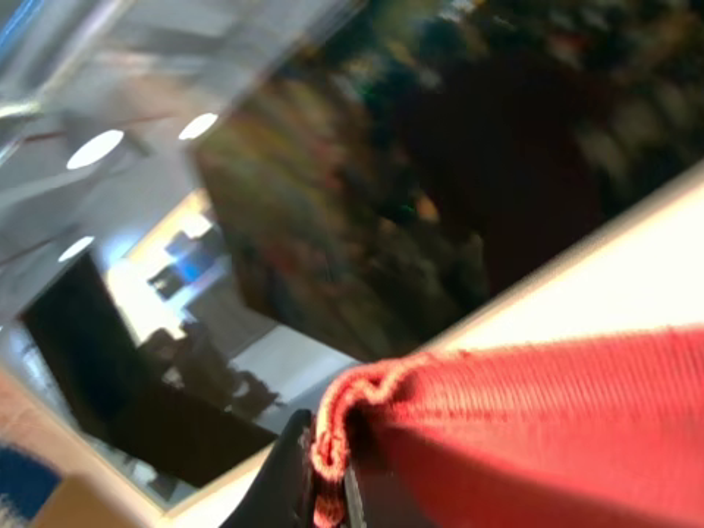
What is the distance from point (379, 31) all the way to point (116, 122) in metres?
2.493

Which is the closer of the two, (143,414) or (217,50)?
(143,414)

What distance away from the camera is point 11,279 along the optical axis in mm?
2985

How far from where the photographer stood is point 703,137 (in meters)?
0.572

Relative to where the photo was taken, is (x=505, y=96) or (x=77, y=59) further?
(x=77, y=59)

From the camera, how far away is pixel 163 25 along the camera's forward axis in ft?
7.999

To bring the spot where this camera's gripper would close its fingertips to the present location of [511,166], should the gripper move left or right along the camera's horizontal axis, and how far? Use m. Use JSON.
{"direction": "right", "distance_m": 0.205}

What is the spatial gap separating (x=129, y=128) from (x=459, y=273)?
8.329ft

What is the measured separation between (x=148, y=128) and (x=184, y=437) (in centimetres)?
229.0

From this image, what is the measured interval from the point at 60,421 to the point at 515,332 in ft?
2.465

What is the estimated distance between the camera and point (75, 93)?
2572 mm

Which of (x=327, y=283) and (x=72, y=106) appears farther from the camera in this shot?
(x=72, y=106)

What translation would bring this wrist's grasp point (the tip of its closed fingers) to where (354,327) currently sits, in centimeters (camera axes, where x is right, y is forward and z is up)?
(0.8, 60.4, -5.9)

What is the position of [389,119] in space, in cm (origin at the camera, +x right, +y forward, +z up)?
(4.7, 61.7, 18.6)

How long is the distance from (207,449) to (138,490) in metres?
0.179

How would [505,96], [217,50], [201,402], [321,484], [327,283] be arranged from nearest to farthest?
[321,484], [505,96], [327,283], [201,402], [217,50]

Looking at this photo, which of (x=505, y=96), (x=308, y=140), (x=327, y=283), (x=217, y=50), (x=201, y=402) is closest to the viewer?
(x=505, y=96)

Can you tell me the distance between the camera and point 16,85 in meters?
2.245

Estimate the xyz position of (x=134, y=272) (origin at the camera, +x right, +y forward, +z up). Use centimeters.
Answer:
(-134.8, 287.4, -5.0)

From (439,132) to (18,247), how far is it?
3201mm

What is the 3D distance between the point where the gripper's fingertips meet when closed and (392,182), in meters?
0.564

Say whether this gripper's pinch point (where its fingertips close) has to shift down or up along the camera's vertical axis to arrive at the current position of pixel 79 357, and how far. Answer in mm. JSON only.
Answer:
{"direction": "down", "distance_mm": 119}

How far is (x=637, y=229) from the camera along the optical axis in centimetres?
58.4

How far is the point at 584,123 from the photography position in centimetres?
58.4

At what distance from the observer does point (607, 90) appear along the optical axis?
0.572m

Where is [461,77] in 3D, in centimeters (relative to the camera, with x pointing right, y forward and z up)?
(13.3, 59.1, 23.0)

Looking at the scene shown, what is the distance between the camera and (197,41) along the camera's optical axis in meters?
2.456
